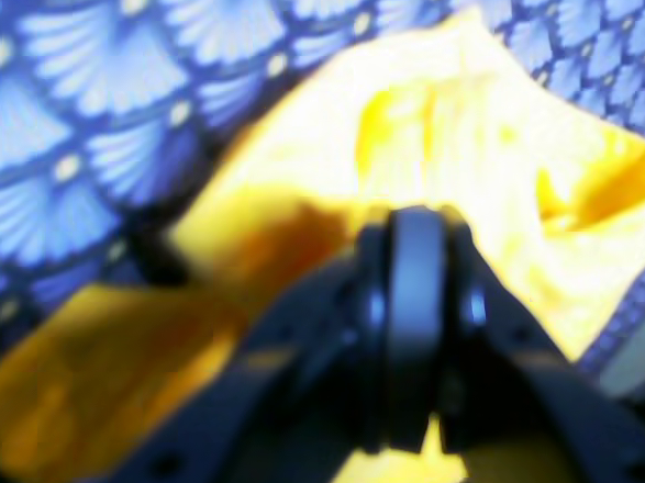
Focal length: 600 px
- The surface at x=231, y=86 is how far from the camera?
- ~15.6 cm.
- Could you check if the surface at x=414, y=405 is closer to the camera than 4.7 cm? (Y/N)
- N.
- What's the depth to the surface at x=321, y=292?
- ~9.9 cm.
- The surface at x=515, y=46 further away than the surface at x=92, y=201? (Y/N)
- Y.
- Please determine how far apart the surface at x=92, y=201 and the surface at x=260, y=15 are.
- ~6.0 cm.
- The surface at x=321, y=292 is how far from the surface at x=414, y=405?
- ~2.5 cm.
